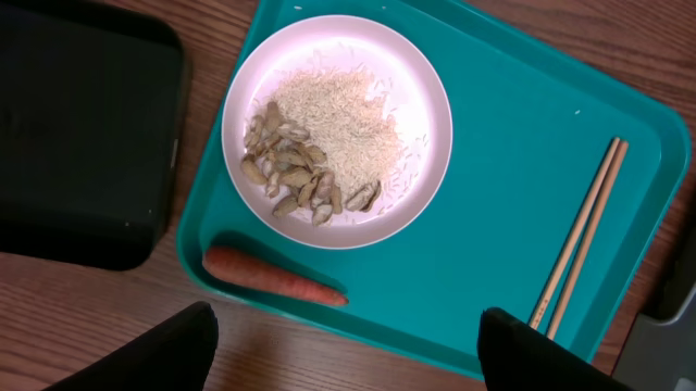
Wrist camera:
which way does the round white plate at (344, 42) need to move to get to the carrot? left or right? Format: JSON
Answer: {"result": "left"}
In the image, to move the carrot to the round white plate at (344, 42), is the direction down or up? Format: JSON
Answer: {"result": "up"}
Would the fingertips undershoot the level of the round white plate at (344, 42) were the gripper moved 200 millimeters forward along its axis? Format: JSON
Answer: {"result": true}
